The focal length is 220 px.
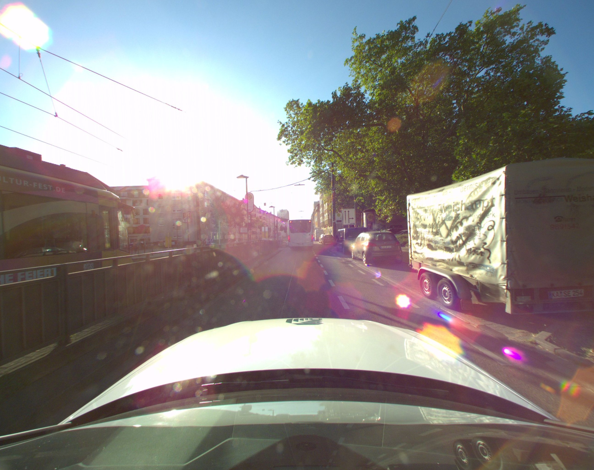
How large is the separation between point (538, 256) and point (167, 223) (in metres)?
54.6

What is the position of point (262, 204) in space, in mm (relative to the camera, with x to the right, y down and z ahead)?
(-4824, -3629, 27918)

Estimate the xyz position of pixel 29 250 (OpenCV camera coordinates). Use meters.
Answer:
(-5.63, 0.35, 4.61)

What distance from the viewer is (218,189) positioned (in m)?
60.4

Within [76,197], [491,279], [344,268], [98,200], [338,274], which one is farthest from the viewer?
[344,268]

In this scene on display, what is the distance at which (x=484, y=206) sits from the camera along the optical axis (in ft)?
11.8

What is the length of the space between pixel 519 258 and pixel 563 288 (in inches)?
32.7

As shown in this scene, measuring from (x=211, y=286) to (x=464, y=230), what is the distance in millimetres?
6108

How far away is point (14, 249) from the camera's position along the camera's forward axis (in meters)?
4.47

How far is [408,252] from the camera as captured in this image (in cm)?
630

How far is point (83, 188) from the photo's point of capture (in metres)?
5.68

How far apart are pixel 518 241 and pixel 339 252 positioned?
1523 centimetres

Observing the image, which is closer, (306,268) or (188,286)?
(188,286)

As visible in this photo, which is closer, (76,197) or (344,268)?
(76,197)

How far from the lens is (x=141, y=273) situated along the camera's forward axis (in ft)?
12.8

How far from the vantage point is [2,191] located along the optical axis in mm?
4046

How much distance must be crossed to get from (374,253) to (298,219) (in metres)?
12.5

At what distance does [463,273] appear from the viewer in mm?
4207

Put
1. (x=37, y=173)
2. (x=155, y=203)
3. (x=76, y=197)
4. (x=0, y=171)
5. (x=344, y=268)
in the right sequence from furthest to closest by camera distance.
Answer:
(x=155, y=203) → (x=344, y=268) → (x=76, y=197) → (x=37, y=173) → (x=0, y=171)

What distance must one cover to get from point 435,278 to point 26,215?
8.60 m

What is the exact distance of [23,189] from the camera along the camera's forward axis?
4429 mm

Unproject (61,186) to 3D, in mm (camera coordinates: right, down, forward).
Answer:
(-5530, -1061, 5127)
